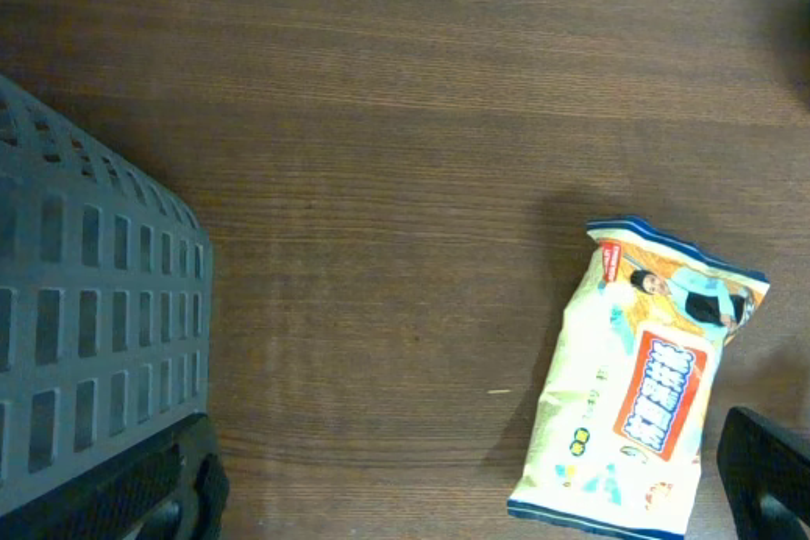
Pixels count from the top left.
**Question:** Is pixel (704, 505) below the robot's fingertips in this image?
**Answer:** yes

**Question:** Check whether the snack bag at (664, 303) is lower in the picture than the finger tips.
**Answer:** no

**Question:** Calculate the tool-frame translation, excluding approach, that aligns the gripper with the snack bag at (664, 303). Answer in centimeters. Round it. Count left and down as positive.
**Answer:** -13, 10

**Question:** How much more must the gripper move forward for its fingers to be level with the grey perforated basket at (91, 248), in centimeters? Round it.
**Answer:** 11

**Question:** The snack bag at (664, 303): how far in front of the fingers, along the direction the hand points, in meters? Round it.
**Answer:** 0.22

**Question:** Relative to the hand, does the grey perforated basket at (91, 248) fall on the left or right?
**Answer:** left

